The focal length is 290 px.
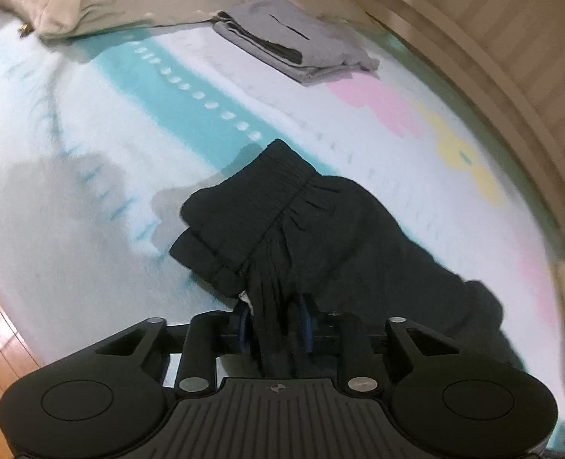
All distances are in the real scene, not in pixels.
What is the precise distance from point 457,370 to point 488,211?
1.907ft

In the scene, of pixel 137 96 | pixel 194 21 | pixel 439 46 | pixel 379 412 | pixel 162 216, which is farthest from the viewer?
pixel 439 46

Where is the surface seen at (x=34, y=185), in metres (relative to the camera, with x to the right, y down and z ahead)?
(-0.168, -0.032, 0.140)

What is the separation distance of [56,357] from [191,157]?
0.168m

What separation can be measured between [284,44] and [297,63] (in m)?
0.037

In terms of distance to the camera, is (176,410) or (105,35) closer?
(176,410)

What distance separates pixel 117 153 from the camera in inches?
7.12

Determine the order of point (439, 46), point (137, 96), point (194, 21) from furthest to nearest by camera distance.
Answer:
point (439, 46) → point (194, 21) → point (137, 96)

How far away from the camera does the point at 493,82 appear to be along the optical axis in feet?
2.762

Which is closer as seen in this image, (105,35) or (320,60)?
(105,35)

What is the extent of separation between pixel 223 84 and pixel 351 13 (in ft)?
2.666

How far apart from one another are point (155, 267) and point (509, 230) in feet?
2.314

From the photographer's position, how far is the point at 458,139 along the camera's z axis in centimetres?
63.2

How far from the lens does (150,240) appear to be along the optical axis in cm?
16.5

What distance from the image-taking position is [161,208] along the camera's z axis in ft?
0.585

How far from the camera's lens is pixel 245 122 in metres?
0.261

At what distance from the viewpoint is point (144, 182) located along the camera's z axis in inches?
7.14

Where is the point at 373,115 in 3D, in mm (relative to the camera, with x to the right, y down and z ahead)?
(145, -182, 419)

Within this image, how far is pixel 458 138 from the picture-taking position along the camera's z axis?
641 mm

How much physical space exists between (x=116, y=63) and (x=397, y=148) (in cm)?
38.7

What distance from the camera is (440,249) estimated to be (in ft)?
1.028

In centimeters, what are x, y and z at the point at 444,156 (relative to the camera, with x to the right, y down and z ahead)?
(32.4, -14.8, 49.8)
